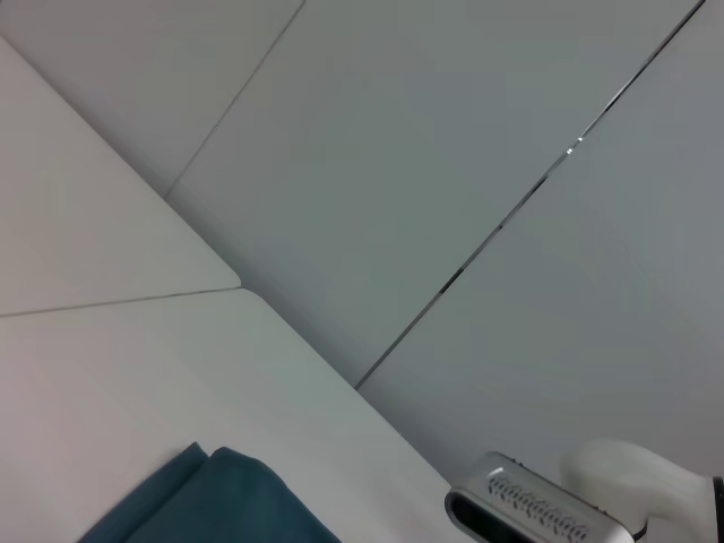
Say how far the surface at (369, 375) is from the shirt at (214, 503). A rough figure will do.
43cm

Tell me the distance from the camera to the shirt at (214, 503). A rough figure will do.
51cm

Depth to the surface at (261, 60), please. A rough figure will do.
93cm

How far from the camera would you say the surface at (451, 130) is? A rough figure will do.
86cm

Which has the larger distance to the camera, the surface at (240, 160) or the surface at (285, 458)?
the surface at (240, 160)

